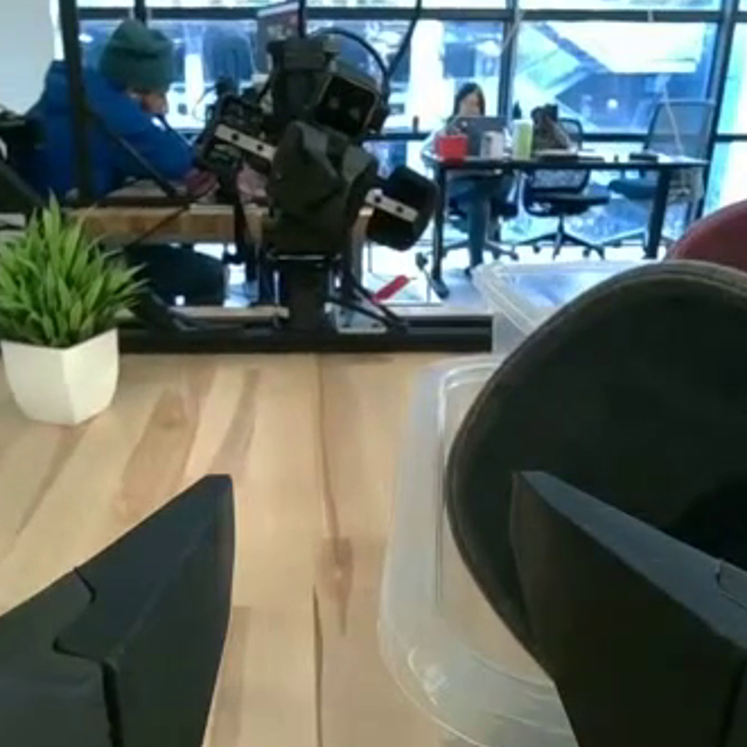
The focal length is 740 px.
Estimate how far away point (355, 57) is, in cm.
58.5
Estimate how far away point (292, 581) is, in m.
0.40
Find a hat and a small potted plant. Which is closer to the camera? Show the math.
Hat: at (138, 46), depth ≈ 216.5 cm
Small potted plant: at (48, 289), depth ≈ 55.7 cm
Comparison: 55.7 < 216.5
Answer: small potted plant
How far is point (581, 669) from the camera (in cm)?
8.6
